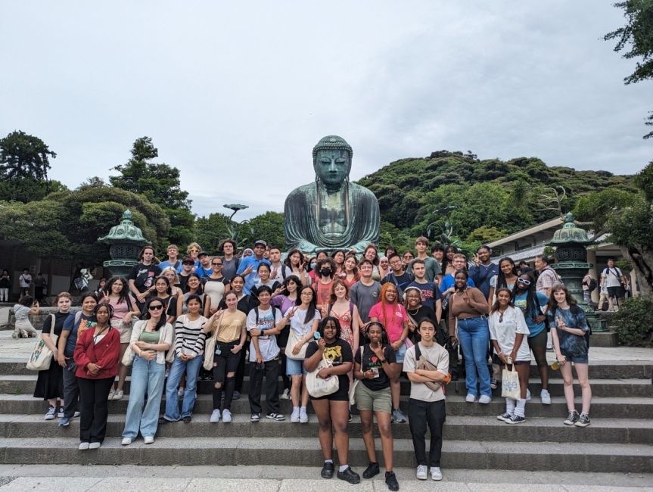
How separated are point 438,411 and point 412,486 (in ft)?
2.30

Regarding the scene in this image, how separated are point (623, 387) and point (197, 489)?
4994mm

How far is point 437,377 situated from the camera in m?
4.12

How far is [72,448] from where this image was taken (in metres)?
4.64

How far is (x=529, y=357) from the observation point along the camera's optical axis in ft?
16.0

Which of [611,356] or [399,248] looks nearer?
[611,356]

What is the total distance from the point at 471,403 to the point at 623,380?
7.06 feet

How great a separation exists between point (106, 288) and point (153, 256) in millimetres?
1211

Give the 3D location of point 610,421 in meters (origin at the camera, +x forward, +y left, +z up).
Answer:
(4.89, -3.18, -1.96)

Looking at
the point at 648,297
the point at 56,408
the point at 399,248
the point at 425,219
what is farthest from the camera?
the point at 425,219

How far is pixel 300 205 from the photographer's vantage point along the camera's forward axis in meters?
11.1

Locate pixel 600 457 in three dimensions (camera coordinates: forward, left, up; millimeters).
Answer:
(4316, -2706, -2089)

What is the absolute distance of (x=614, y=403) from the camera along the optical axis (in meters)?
5.01

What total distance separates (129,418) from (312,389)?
2139mm

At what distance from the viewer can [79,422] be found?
485 centimetres

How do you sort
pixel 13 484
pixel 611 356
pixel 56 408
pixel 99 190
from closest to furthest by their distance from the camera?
pixel 13 484, pixel 56 408, pixel 611 356, pixel 99 190

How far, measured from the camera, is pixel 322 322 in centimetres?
433

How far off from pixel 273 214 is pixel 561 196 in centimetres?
2703

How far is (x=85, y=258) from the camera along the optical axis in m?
21.1

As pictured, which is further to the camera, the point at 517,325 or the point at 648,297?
the point at 648,297

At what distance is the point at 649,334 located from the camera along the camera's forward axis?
8359mm

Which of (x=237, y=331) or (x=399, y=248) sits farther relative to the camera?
(x=399, y=248)

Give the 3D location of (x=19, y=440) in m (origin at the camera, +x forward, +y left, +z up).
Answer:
(4.86, 3.42, -2.16)
